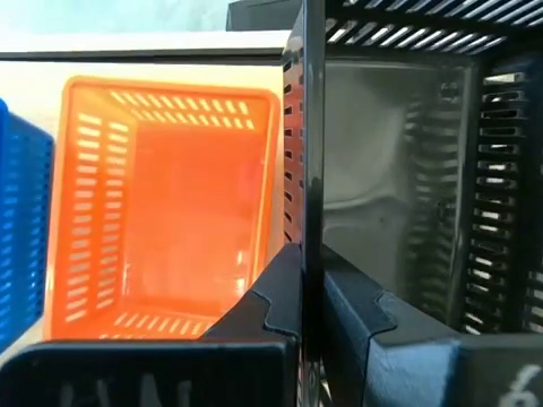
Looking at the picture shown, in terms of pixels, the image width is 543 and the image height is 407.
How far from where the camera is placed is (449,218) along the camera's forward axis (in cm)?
20.0

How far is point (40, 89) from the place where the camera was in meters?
0.352

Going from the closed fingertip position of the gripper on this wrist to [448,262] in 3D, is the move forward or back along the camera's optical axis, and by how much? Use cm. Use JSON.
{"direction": "forward", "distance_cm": 9.3}

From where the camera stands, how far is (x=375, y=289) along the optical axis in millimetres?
76

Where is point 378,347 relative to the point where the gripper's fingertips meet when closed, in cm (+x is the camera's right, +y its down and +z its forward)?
(0.4, 0.4, -5.1)

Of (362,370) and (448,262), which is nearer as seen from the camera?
(362,370)

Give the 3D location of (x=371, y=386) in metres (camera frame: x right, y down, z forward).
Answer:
(0.017, 0.031, 0.062)

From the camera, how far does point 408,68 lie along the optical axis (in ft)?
0.625

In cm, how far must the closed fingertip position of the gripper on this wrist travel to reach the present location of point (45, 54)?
37.4

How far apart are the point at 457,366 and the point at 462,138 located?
189 millimetres

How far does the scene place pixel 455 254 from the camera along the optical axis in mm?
202

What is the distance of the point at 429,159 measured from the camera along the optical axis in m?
0.196

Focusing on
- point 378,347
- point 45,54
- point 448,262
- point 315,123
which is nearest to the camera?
point 378,347

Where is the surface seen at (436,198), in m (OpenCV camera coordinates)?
(0.089, -0.003, 0.198)

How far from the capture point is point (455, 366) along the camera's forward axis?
0.039 m

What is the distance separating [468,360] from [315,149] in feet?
0.202

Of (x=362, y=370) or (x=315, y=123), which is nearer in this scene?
(x=362, y=370)

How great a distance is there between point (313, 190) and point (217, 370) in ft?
0.197

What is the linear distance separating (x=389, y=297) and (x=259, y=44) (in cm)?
30.0

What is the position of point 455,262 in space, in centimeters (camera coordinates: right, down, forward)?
(10.1, 3.3, 20.2)

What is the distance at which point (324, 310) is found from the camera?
0.089 meters

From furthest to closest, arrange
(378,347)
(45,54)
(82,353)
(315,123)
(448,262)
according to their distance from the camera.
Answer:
(45,54) > (448,262) > (315,123) > (378,347) > (82,353)

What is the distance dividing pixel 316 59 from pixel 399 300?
0.194ft

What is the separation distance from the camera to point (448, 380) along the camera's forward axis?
1.57 inches

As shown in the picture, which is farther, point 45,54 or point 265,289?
point 45,54

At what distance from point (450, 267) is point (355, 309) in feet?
0.515
